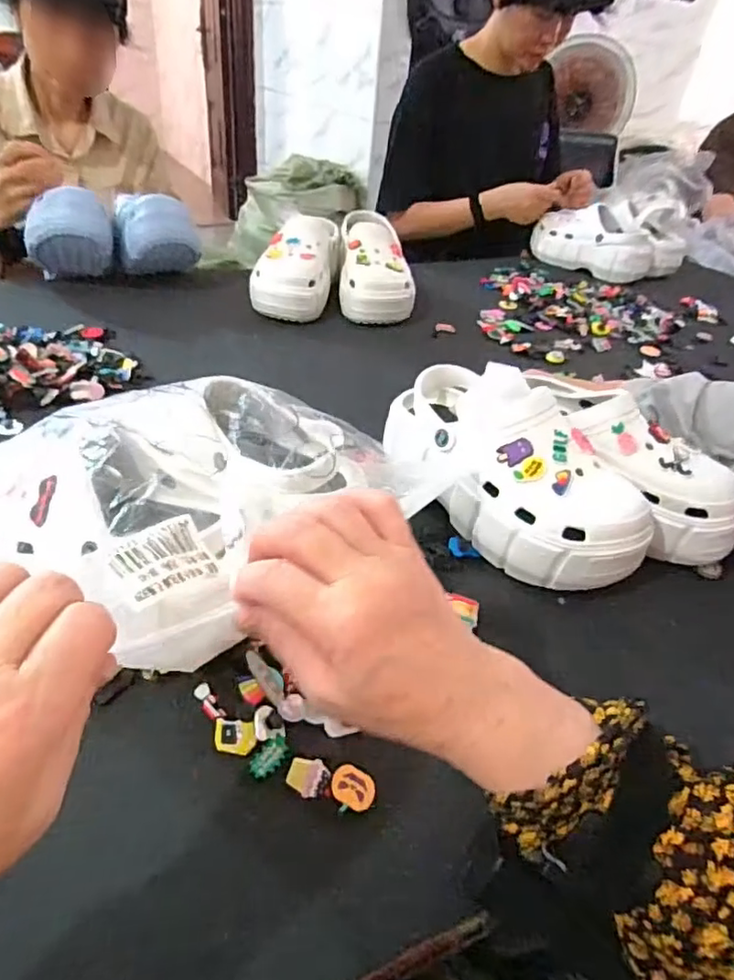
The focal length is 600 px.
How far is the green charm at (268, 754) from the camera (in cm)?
35.7
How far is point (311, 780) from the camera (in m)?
0.34
